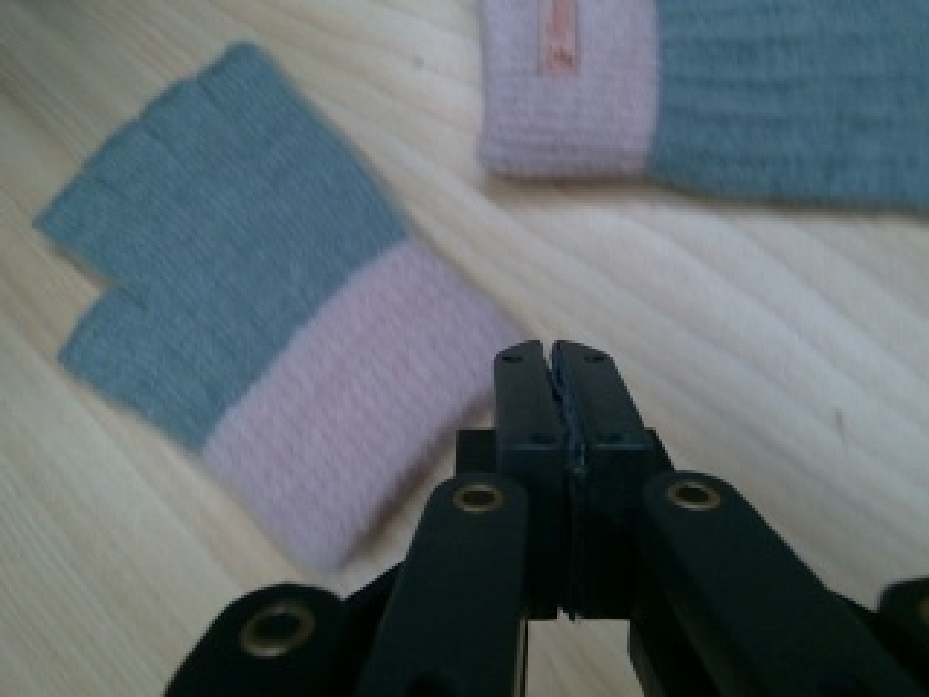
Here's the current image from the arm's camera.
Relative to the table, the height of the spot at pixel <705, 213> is 0.0 centimetres.
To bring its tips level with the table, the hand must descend 6.1 centimetres.
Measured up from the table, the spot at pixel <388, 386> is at 1.6 centimetres.
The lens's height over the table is 17.2 centimetres.
